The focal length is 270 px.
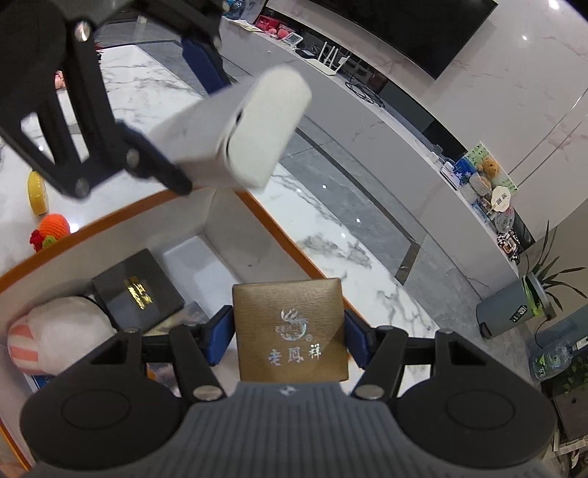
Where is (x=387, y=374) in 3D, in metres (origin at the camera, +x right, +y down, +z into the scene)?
(0.026, 0.033, 0.064)

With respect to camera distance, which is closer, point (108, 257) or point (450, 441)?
point (450, 441)

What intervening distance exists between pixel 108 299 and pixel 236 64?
1.968 meters

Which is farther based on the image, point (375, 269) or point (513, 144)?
point (513, 144)

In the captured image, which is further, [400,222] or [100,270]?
[400,222]

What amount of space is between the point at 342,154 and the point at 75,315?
151.2 centimetres

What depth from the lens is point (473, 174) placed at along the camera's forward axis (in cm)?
127.9

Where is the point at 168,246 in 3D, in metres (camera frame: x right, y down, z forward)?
(-0.139, 0.000, 0.299)

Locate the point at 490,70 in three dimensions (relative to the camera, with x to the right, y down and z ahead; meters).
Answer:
(1.110, -0.968, 0.962)

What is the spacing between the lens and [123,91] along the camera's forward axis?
1.409ft

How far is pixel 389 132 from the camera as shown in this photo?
1331 millimetres

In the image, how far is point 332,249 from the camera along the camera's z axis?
437 mm

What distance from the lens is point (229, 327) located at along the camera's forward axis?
0.118 metres

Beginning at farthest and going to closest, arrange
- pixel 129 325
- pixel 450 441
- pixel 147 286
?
pixel 147 286 → pixel 129 325 → pixel 450 441

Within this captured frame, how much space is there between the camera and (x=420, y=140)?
144.5cm

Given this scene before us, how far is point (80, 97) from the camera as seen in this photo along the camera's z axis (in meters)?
0.067

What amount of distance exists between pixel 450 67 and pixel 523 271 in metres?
1.282

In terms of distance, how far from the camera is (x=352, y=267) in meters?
0.435

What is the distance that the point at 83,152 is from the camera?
314 millimetres

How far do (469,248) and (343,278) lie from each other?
1324 millimetres

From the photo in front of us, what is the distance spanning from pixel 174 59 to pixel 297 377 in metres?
2.010

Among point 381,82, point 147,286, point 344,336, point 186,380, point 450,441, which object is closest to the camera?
point 450,441

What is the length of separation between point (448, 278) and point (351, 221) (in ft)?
2.258
